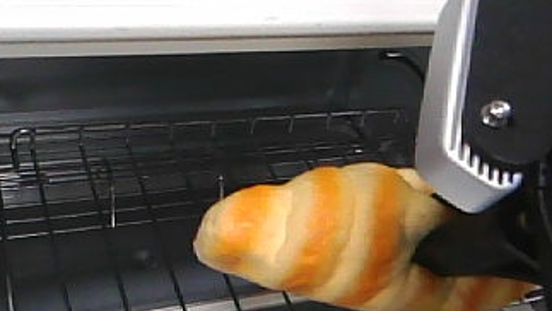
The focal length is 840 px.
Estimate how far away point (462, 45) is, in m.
0.203
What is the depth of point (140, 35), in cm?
28.4
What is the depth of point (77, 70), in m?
0.487
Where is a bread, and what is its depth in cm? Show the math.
Pixel: (332, 234)
Edge pixels: (354, 308), (383, 166)
Size in pixels = √((383 - 354)² + (308 - 166)²) = 145 px
Actual size ≈ 5.7 cm
Depth = focal length × actual size / size in pixels = 840 × 5.7 / 145 = 33.0 cm
